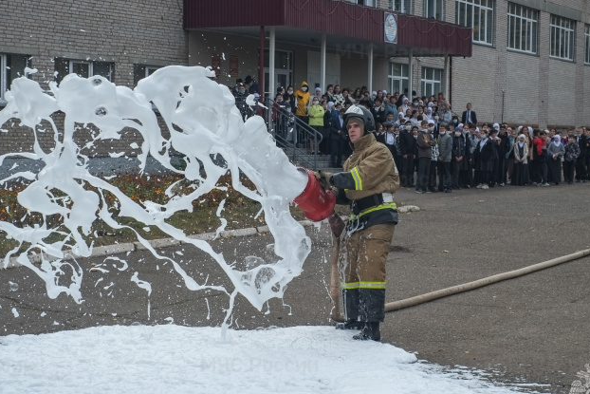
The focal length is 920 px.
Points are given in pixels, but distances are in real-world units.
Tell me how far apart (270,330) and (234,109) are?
225cm

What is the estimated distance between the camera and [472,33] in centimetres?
3876

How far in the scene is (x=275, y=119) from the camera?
2458cm

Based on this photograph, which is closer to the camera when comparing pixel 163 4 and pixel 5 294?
pixel 5 294

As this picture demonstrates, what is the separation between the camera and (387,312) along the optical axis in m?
9.43

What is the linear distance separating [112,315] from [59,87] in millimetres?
2955

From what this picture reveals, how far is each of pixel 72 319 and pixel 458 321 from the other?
379 cm

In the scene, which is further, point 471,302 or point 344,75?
point 344,75

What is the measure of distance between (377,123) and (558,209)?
6727 mm

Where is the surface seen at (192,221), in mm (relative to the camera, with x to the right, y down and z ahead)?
(-1770, 424, 15866)

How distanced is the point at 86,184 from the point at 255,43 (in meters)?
13.4

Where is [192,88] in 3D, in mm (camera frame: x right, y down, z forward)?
(-806, -847, 7238)

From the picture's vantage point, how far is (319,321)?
356 inches

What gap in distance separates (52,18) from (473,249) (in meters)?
13.1

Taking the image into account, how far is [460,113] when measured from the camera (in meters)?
40.5

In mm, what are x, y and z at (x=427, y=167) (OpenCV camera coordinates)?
(3523, -782, 24664)

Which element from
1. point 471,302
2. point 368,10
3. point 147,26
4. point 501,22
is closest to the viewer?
point 471,302

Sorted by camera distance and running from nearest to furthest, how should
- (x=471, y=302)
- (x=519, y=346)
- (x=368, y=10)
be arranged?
1. (x=519, y=346)
2. (x=471, y=302)
3. (x=368, y=10)

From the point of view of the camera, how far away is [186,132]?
739 centimetres

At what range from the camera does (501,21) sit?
44.2m

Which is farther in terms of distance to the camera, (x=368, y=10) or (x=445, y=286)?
(x=368, y=10)

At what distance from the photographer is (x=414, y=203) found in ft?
69.8

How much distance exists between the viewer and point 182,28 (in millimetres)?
26341
